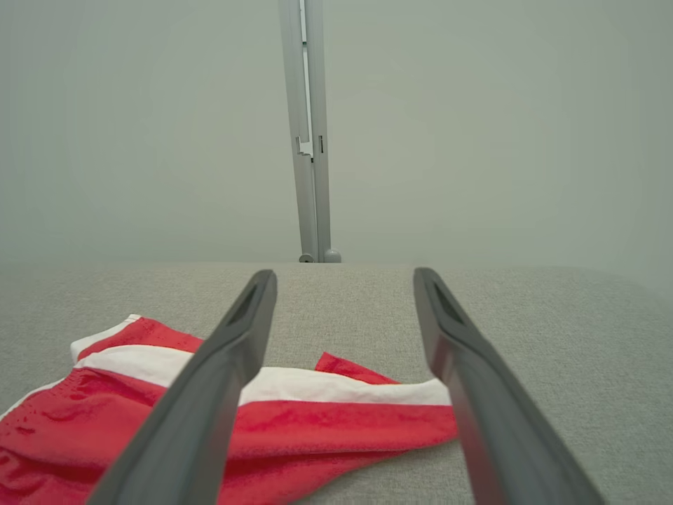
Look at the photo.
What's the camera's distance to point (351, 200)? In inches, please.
Close to 29.9 inches.

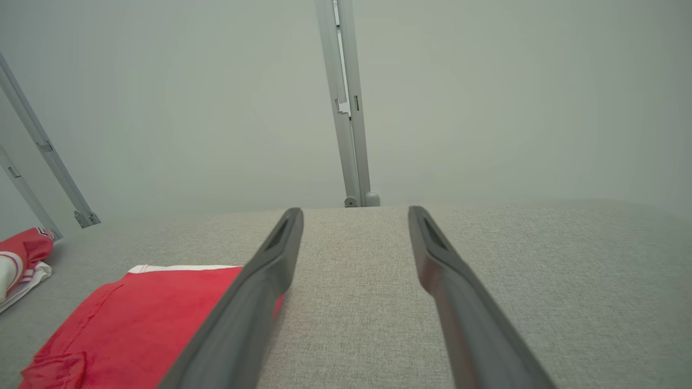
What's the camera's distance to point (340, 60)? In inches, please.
Close to 23.7 inches.

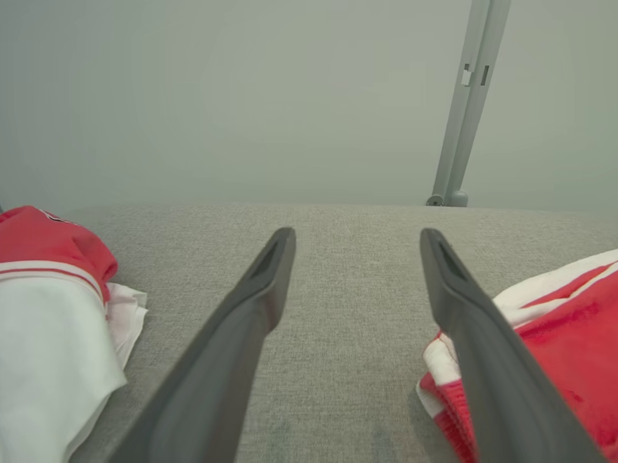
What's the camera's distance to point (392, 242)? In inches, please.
Close to 11.4 inches.

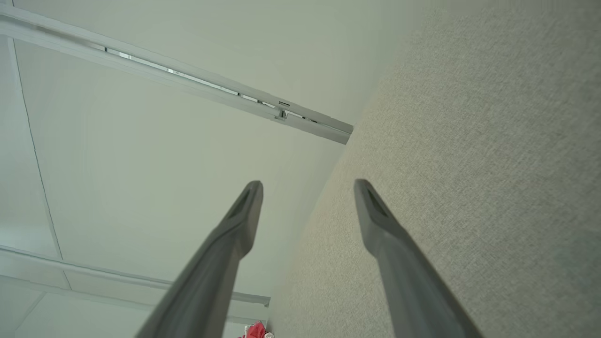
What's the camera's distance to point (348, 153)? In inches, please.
Close to 17.3 inches.

